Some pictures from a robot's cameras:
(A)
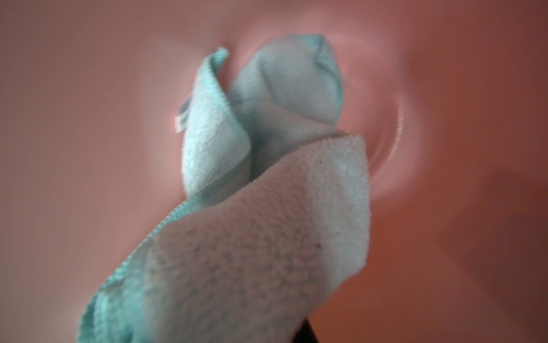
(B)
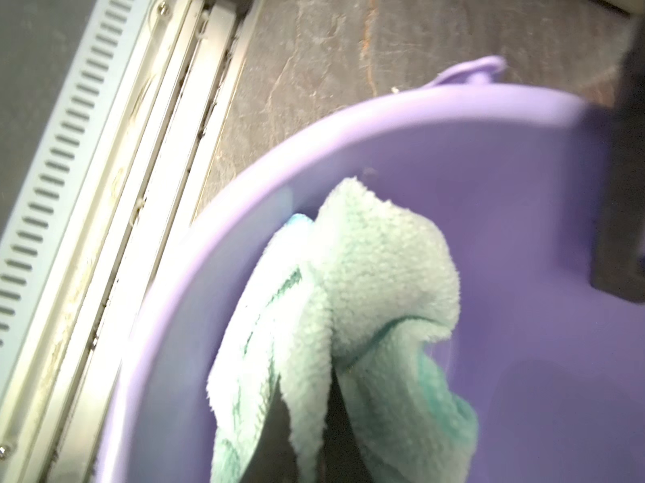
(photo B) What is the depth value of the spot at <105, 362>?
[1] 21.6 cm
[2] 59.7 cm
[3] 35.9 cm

1

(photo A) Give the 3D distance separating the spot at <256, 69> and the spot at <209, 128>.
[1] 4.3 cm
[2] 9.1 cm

1

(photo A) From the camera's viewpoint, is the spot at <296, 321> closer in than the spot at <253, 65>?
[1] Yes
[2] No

1

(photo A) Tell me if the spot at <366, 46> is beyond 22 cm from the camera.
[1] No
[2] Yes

1

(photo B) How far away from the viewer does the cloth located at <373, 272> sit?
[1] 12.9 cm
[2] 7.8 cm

2

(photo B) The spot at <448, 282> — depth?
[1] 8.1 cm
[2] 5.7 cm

1

